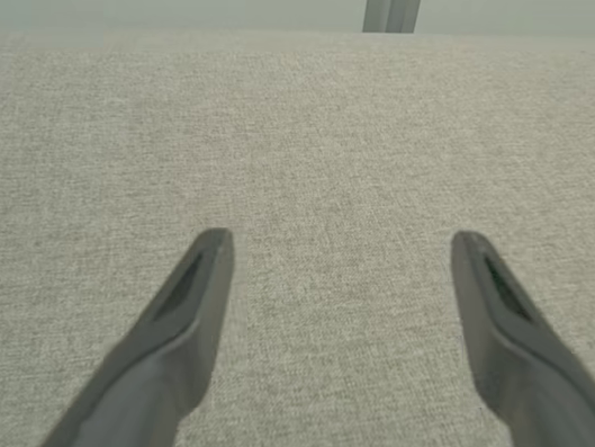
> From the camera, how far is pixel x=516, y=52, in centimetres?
37.3 cm
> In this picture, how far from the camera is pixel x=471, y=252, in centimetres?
9.8 cm
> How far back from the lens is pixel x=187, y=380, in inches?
3.2 in
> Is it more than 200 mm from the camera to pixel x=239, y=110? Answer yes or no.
yes
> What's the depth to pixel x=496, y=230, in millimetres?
212 mm
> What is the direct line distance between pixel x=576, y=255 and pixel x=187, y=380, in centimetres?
17.6 cm
